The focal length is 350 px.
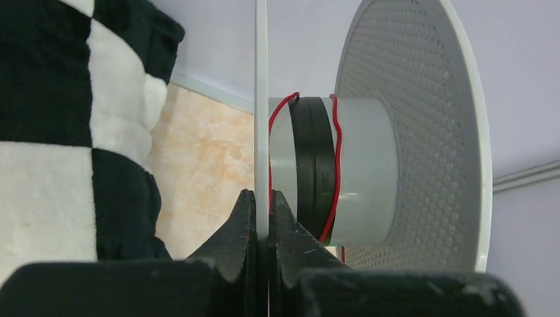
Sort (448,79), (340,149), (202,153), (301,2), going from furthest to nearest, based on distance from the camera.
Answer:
(202,153) → (301,2) → (340,149) → (448,79)

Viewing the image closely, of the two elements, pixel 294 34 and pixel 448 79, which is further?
pixel 294 34

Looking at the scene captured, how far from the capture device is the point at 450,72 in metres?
0.117

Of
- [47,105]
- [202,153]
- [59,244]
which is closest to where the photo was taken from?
[59,244]

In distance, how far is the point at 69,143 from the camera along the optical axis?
0.871 ft

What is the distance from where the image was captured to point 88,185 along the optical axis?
0.269 meters

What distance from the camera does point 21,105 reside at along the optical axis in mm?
248

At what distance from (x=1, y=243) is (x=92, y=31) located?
213mm

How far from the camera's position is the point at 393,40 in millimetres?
160

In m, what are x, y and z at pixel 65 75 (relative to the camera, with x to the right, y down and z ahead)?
(-0.179, -0.069, 0.284)

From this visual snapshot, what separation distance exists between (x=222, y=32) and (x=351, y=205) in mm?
426

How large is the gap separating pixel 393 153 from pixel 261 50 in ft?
0.254

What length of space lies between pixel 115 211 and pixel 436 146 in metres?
0.254

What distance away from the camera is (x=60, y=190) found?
249mm

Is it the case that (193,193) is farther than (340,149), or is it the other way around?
(193,193)

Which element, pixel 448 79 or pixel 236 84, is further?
pixel 236 84

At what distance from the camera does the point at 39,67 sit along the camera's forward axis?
26.8cm

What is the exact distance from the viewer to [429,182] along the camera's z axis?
12.8 cm

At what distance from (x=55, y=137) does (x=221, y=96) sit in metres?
0.371

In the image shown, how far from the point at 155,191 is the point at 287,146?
0.288 metres

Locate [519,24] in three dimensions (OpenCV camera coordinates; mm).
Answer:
(320, -179, 480)

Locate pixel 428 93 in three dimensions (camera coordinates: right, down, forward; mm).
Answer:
(54, -24, 131)

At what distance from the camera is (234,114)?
61.0 cm
